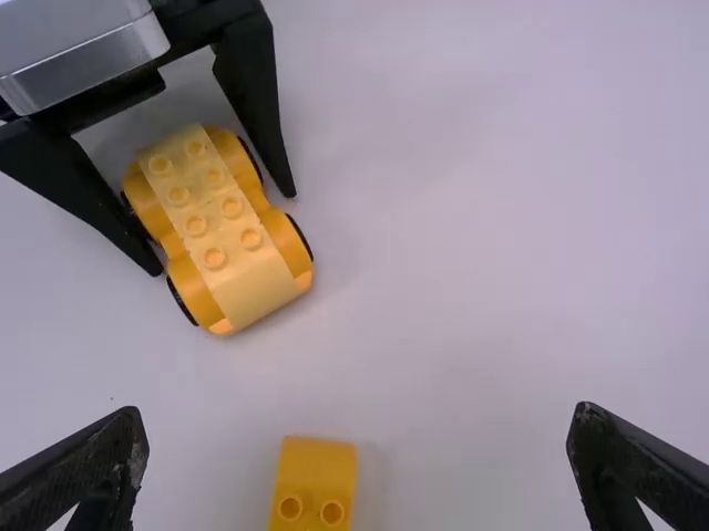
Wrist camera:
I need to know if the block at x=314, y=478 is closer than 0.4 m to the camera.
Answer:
yes
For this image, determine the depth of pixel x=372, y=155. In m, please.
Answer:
0.239
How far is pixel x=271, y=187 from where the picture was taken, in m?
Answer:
0.227
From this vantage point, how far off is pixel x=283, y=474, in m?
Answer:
0.169
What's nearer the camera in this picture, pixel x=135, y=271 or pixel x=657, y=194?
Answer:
pixel x=135, y=271
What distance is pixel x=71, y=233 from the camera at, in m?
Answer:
0.211
